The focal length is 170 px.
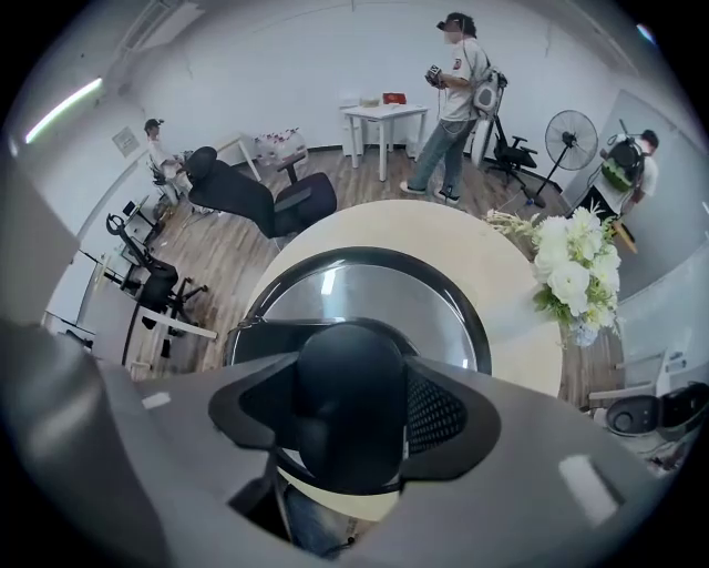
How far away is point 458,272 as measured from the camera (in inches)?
17.82

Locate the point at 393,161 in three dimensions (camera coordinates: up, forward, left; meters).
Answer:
(1.660, 2.047, -0.578)

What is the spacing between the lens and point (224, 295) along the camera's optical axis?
55.51 inches

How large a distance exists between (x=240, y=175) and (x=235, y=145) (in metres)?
2.644

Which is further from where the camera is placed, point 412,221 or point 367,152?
point 367,152

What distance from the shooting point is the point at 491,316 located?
0.381 metres

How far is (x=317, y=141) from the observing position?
7.335 feet

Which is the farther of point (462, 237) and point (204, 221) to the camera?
point (204, 221)

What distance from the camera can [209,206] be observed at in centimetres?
72.2

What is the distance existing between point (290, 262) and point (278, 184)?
2.316 metres

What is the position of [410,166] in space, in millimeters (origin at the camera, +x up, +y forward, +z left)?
(1521, 1961, -782)

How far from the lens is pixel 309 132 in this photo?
6.916ft

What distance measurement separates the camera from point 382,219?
0.577 meters

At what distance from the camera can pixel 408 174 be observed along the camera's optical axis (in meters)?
1.882

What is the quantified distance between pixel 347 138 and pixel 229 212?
205.4 centimetres

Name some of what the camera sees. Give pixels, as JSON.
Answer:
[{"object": "person", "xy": [454, 100]}]

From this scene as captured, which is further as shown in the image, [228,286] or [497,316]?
[228,286]

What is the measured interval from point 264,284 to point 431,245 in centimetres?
55.4
